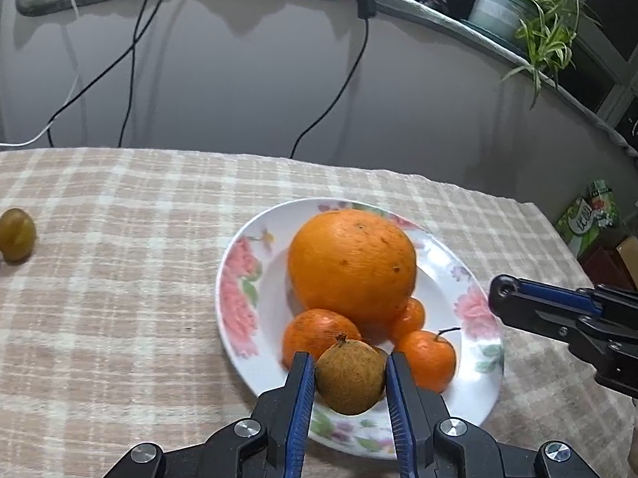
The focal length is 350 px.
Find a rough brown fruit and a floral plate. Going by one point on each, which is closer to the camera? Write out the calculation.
Rough brown fruit: pixel (350, 376), depth ≈ 11.6 cm
Floral plate: pixel (238, 282), depth ≈ 18.0 cm
Compare the depths: 11.6 < 18.0
Answer: rough brown fruit
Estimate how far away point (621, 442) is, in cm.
22.8
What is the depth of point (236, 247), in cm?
18.8
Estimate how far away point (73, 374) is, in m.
0.13
